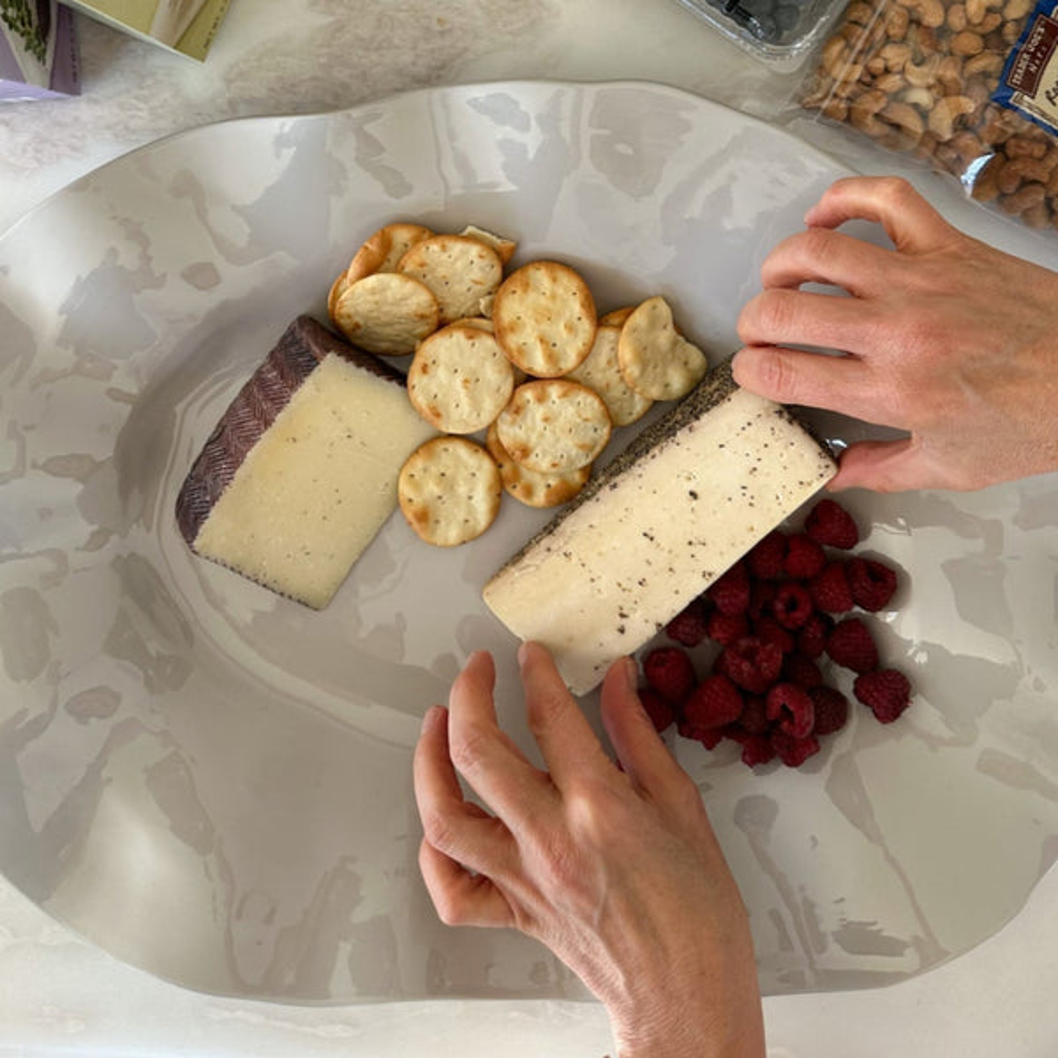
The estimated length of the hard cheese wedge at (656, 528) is 13.1 cm.
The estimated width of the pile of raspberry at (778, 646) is 9.9 cm.
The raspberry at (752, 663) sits 55.6 cm from the camera.
